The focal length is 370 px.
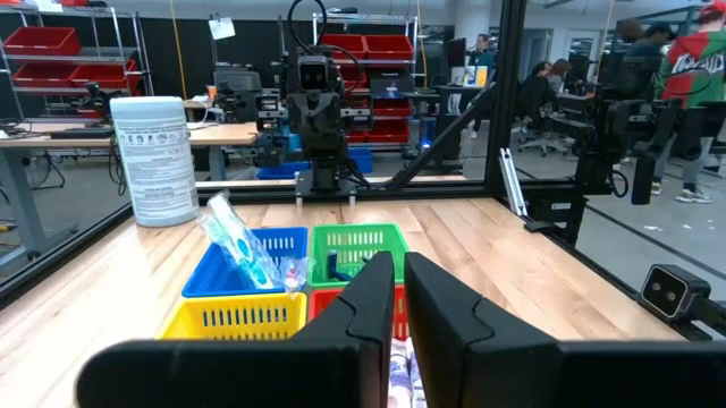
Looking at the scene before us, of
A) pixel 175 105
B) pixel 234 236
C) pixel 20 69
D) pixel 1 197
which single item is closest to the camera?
pixel 234 236

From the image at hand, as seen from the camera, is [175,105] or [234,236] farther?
[175,105]

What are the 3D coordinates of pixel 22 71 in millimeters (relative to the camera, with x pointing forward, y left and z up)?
(3493, 3298, 1308)

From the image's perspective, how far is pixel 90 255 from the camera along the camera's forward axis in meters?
0.53

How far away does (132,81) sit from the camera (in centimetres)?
356.0

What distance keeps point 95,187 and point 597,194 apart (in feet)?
13.57

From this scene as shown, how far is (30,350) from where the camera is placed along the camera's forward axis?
1.127 feet

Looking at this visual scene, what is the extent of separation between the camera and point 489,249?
1.821 feet

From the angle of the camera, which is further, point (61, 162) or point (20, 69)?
point (61, 162)

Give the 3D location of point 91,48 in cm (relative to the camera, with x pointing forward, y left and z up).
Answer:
(364.4, 275.5, 160.6)

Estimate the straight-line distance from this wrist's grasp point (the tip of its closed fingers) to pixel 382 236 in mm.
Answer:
382

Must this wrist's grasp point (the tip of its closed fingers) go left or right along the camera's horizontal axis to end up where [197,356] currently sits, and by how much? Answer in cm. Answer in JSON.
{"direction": "left", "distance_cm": 2.6}

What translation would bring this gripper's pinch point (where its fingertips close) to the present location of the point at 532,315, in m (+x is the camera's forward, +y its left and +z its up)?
(0.290, -0.172, -0.099)

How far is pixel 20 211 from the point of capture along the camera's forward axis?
2291mm

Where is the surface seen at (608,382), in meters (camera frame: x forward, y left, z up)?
(0.035, -0.023, -0.017)

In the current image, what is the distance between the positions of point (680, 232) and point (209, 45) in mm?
4532

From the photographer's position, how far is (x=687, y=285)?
0.36 meters

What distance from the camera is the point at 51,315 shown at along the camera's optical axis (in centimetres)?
39.5

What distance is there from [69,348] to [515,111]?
78.1 cm

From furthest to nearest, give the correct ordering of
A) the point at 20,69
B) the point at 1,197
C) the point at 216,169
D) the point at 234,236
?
the point at 20,69, the point at 1,197, the point at 216,169, the point at 234,236

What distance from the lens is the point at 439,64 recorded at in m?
3.97

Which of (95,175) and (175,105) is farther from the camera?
(95,175)

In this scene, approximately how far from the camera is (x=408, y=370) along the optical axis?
0.29 meters

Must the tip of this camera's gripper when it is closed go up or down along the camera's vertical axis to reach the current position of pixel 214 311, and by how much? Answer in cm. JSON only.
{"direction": "down", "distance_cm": 7.3}

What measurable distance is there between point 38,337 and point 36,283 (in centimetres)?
12.7

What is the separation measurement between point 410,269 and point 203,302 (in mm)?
284

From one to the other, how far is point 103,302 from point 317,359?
1.622 ft
